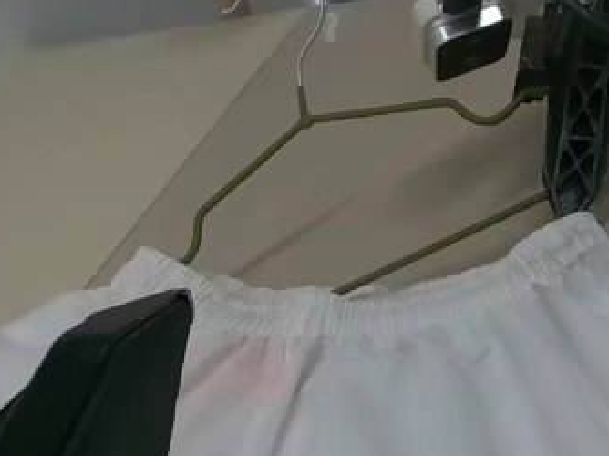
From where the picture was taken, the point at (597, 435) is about 23.1 centimetres away.
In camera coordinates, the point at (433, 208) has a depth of 40.2 centimetres.
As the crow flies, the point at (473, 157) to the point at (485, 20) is 11.8 centimetres.
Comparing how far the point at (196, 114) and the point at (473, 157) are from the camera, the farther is the point at (196, 114).
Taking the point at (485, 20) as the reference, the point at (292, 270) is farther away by 5.4 centimetres.
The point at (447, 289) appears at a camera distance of 32.3 centimetres.
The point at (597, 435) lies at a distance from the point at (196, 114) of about 46.8 centimetres.
